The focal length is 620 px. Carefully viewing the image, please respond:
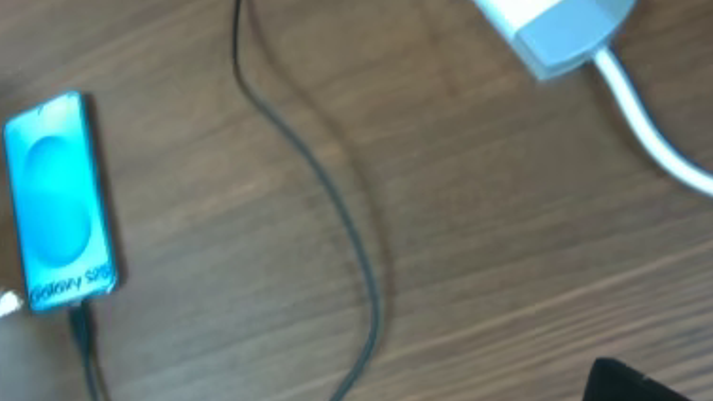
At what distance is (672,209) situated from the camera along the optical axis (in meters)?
0.351

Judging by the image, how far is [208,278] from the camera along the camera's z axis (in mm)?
387

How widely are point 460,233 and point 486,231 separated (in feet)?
0.048

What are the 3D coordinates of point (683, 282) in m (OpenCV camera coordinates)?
(0.170, 0.042, 0.344)

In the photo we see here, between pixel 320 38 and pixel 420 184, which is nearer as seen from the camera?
pixel 420 184

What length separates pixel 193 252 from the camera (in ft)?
1.284

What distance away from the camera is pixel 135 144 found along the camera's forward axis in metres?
0.411

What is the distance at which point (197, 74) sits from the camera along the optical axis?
412 millimetres

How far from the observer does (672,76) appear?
361 millimetres

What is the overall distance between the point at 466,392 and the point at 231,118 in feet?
0.722

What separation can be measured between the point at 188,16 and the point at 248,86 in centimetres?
7.5

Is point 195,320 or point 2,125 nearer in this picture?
point 195,320

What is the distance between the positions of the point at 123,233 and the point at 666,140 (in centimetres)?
33.4

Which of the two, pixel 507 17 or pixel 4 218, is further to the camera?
pixel 4 218

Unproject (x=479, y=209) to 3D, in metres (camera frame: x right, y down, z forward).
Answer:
(0.070, 0.004, 0.367)

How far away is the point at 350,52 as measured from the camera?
0.396 m

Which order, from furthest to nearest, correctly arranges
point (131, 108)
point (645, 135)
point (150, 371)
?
point (131, 108), point (150, 371), point (645, 135)

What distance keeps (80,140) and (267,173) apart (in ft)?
0.456

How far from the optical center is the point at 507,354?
35.2cm

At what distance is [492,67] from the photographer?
1.243ft

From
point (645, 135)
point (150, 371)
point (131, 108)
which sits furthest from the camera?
point (131, 108)

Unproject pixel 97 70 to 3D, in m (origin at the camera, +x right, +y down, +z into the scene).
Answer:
(-0.190, -0.095, 0.426)

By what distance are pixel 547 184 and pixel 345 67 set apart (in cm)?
14.2
